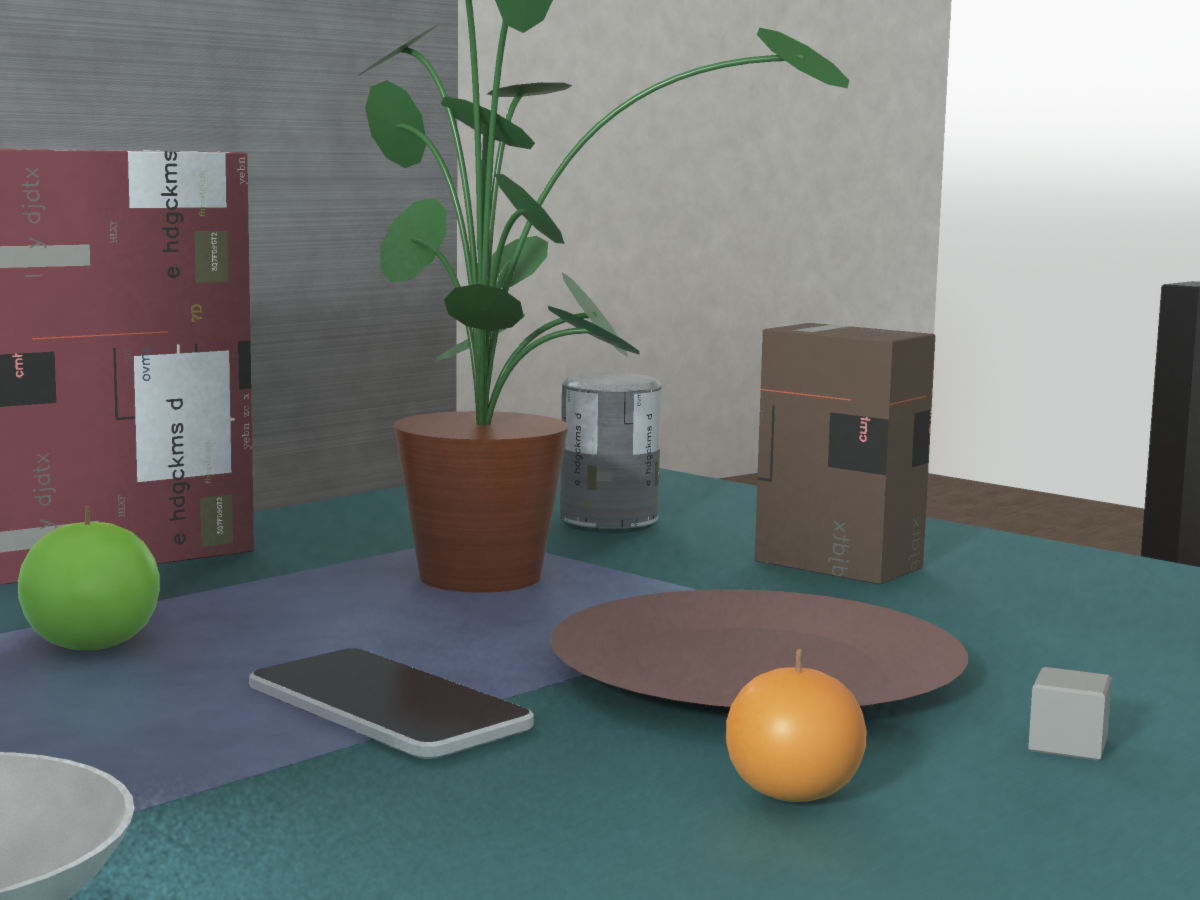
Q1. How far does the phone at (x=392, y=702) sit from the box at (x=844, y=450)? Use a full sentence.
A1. distance from the box at (x=844, y=450) to the phone at (x=392, y=702) is roughly 40.7 cm

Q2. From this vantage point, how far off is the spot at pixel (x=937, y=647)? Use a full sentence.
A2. The spot at pixel (x=937, y=647) lies at roughly 94.7 cm from the camera.

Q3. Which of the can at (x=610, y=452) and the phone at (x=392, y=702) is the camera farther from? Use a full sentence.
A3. Measured from the camera, the farther of the can at (x=610, y=452) and the phone at (x=392, y=702) is the can.

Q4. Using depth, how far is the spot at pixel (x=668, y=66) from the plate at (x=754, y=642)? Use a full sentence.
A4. distance from the spot at pixel (x=668, y=66) to the plate at (x=754, y=642) is roughly 459.0 cm

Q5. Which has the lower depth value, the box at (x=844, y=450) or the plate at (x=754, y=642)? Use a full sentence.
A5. Of the box at (x=844, y=450) and the plate at (x=754, y=642), the one in front from the camera's view is the plate.

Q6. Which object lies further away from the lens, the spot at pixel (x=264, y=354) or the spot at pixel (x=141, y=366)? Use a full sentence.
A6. Of the spot at pixel (x=264, y=354) and the spot at pixel (x=141, y=366), the one with the larger depth is the spot at pixel (x=264, y=354).

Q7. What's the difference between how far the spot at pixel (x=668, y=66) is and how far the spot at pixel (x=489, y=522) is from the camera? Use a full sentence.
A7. In this image, the spot at pixel (x=668, y=66) is behind the spot at pixel (x=489, y=522) by roughly 430.2 cm.

